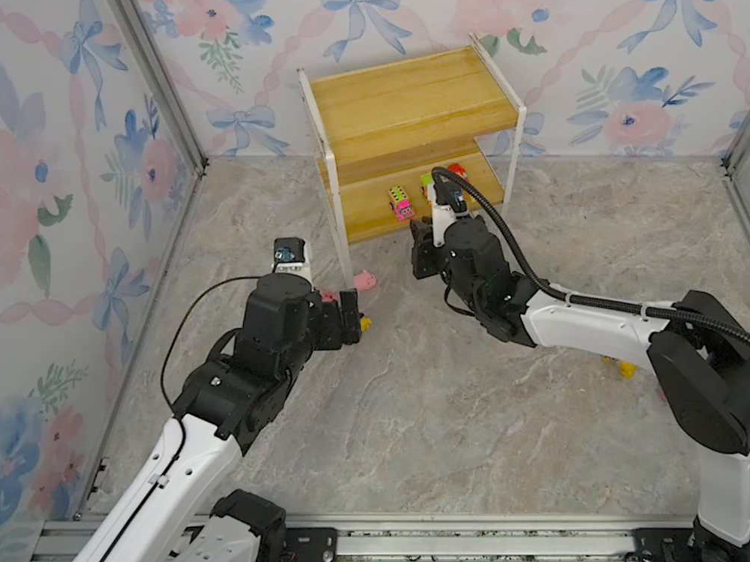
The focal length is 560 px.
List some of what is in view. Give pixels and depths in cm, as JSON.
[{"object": "left thin black cable", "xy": [183, 431], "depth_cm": 49.7}]
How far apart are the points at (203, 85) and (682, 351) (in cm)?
99.8
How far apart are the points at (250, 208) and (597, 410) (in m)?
0.764
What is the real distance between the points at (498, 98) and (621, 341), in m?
0.434
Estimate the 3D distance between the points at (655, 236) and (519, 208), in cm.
27.0
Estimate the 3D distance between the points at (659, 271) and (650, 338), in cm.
56.9
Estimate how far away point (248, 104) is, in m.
1.160
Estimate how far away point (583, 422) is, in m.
0.880
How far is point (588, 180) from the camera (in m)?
1.204
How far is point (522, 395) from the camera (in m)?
0.905
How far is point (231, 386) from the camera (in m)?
0.534
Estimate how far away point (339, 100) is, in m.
0.857
